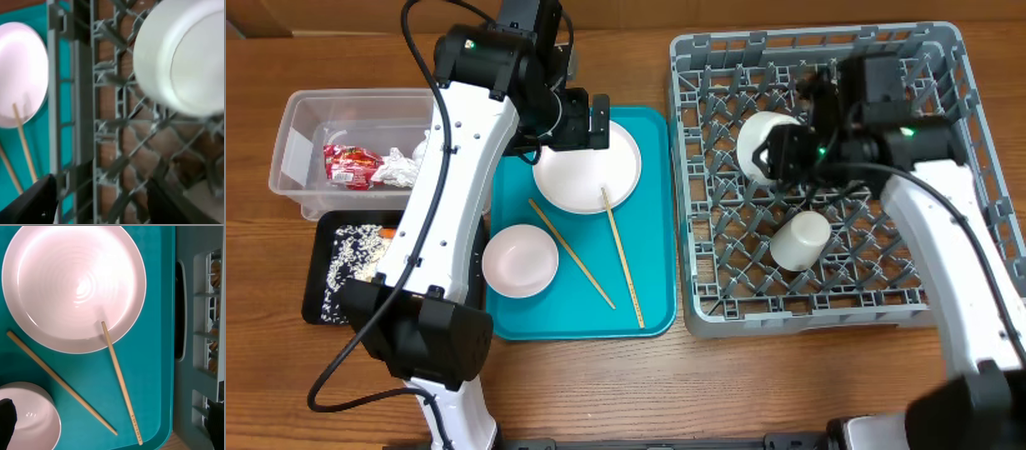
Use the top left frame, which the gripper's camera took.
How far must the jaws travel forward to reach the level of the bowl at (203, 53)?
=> Roughly 8.5cm
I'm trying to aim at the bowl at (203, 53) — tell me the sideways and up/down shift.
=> Right by 7.6cm and up by 4.8cm
